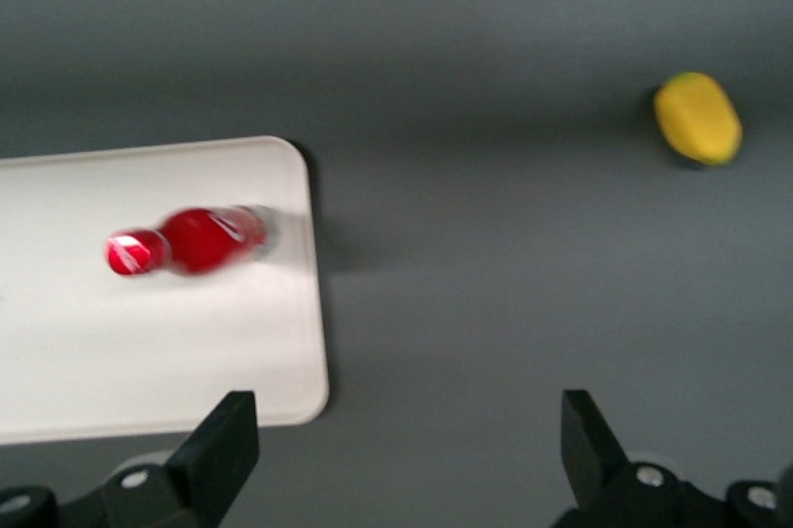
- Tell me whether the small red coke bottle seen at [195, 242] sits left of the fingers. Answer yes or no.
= Yes.
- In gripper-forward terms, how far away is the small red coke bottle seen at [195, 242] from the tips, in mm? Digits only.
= 195
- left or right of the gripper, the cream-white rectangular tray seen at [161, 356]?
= left
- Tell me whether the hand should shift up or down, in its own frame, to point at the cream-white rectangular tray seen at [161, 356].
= down
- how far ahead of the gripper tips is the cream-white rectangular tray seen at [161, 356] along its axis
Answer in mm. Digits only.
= 320
